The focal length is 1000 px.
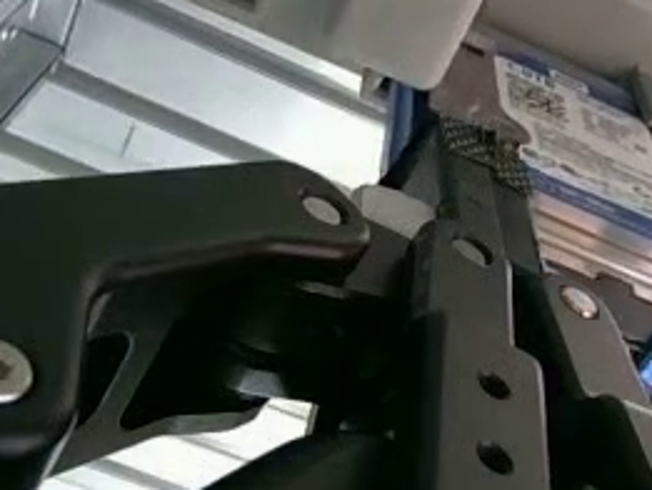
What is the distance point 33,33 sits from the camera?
0.372 meters

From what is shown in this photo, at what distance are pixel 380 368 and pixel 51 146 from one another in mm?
324

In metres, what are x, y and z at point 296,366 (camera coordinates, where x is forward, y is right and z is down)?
(0.115, -0.003, 0.014)

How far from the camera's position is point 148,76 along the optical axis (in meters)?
0.390

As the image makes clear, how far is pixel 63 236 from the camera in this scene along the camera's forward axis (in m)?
0.091

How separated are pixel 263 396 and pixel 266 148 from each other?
0.292 metres

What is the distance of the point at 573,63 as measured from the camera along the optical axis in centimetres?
35.9

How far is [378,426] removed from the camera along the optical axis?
106mm

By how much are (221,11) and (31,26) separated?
3.24 inches

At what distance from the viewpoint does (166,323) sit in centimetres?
10.6

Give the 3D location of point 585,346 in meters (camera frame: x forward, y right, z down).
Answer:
(0.115, 0.031, 0.012)

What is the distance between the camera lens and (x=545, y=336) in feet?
0.384

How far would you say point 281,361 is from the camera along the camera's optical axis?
0.115 metres

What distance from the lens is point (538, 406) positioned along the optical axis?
0.094 metres

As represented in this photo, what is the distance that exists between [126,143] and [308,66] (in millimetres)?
83

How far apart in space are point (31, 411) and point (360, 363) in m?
0.050

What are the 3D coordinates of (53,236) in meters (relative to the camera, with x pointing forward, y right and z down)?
(0.090, -0.024, -0.001)

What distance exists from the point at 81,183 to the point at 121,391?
0.072 ft
